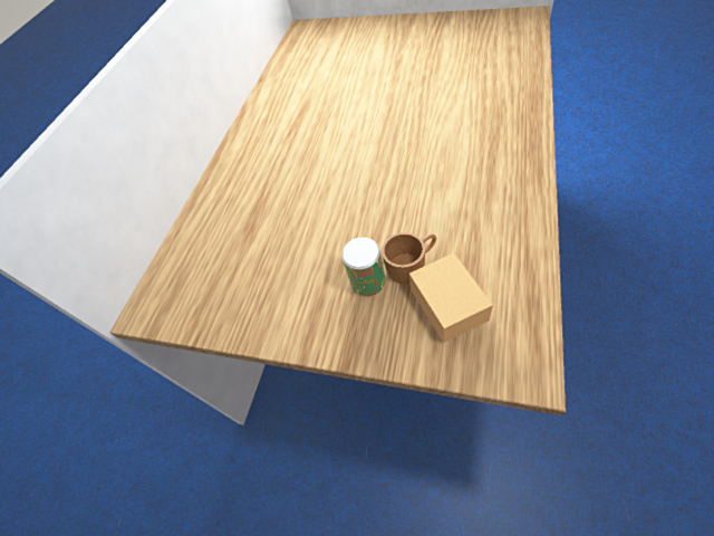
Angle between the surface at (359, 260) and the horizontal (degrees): 2 deg
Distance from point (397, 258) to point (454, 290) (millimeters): 172mm
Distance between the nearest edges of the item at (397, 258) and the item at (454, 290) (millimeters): 9mm
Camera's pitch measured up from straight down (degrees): 35 deg
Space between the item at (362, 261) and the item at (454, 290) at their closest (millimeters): 54mm
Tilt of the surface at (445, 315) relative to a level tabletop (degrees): 1 deg
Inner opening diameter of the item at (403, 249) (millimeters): 76mm
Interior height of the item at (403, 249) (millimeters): 65mm
